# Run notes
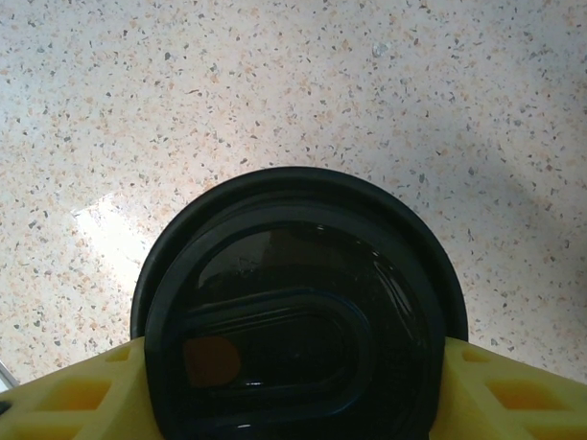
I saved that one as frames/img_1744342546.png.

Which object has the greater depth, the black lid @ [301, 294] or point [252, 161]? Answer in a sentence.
That's point [252, 161].
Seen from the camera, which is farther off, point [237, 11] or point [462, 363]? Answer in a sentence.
Point [237, 11] is the more distant one.
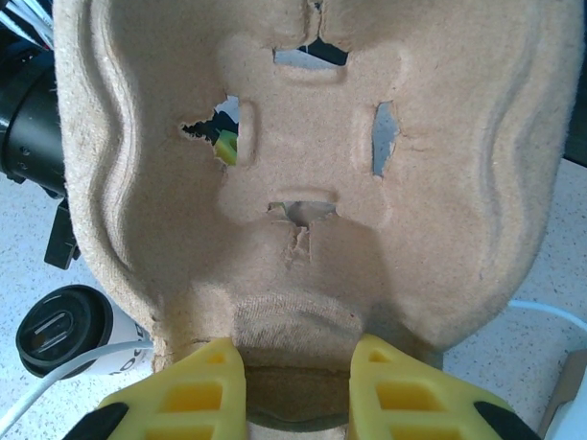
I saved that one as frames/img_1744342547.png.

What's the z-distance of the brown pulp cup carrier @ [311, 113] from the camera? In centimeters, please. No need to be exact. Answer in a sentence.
I'd say 12 cm.
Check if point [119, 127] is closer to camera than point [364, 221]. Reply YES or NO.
YES.
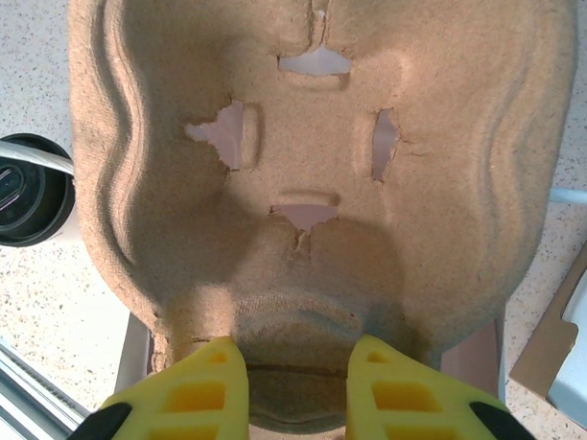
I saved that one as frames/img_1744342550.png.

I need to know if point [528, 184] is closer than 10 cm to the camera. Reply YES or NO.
YES.
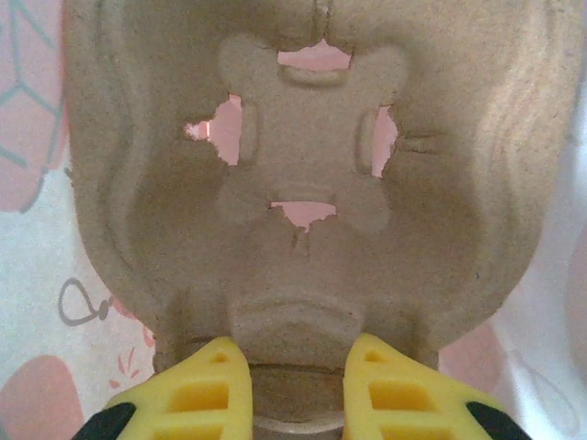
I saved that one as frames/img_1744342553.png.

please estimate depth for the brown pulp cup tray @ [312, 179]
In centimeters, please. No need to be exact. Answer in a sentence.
The camera is 12 cm from the brown pulp cup tray @ [312, 179].
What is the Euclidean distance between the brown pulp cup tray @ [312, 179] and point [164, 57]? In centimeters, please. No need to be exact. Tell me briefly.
Approximately 5 cm.
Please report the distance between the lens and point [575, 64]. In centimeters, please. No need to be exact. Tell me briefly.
Looks like 7 cm.
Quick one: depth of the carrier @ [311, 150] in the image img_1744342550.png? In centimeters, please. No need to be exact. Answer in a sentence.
That's 12 cm.
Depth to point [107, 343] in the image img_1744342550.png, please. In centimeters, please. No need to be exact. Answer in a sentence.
The camera is 37 cm from point [107, 343] in the image img_1744342550.png.
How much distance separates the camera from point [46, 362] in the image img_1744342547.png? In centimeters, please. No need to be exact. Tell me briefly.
33 cm.
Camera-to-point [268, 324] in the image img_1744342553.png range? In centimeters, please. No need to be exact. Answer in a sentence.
That's 9 cm.
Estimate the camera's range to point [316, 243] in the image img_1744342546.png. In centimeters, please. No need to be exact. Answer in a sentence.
It's roughly 8 cm from the lens.
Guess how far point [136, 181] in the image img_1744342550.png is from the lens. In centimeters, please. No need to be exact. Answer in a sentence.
The depth is 9 cm.
